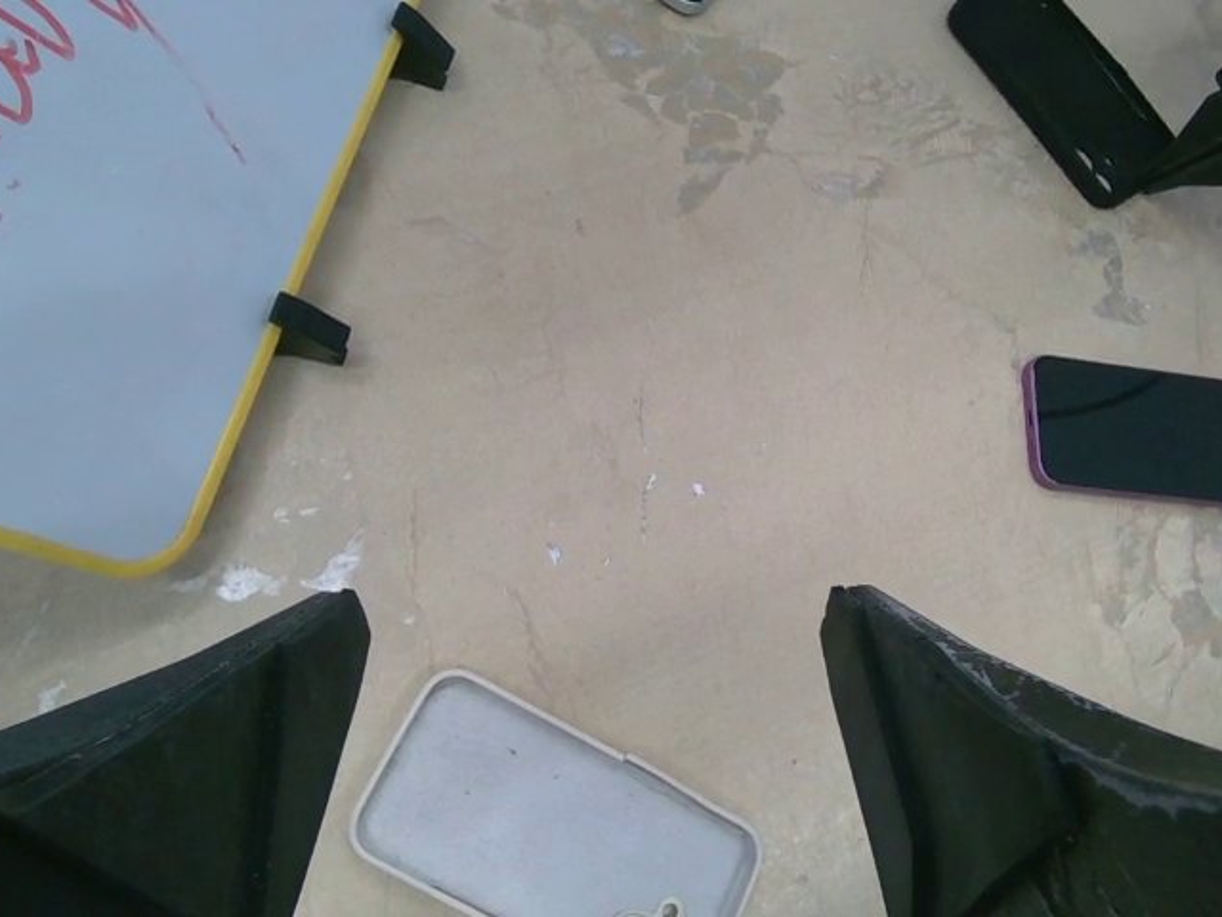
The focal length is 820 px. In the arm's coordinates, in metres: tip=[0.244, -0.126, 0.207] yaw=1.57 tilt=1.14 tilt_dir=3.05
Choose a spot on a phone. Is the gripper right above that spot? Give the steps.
Phone: pixel (1137, 430)
Spot straight below the gripper: (523, 668)
Error right in the picture ≈ 0.309 m
Error up in the picture ≈ 0.122 m
Picture right, in the arm's axes = (cos(yaw), sin(yaw)) = (cos(1.57), sin(1.57)) = (0.001, 1.000)
Picture up, in the arm's axes = (-sin(yaw), cos(yaw)) = (-1.000, 0.001)
Move = error right · picture right + error up · picture up = 0.309 · (0.001, 1.000) + 0.122 · (-1.000, 0.001) = (-0.122, 0.309) m
New position = tip + move = (0.244, -0.126) + (-0.122, 0.309) = (0.122, 0.183) m
Length of the move = √((-0.122)² + 0.309²) = 0.332 m
Lined up (within 0.02 m)? 0.332 ≥ 0.02, so no
